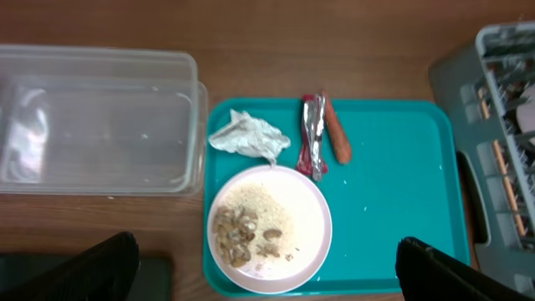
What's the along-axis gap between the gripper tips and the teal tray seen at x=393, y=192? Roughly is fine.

30cm

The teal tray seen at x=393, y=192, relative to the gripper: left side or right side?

right

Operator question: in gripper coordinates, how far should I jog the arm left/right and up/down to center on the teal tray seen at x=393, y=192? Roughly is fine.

21cm right, 19cm down

